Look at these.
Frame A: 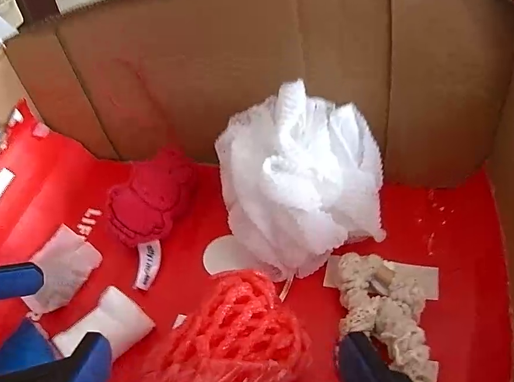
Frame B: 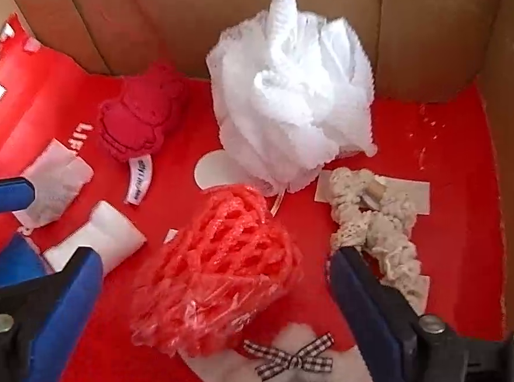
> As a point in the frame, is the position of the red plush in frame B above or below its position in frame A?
above
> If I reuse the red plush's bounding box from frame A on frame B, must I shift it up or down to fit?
up
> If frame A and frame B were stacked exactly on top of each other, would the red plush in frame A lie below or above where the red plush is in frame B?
below
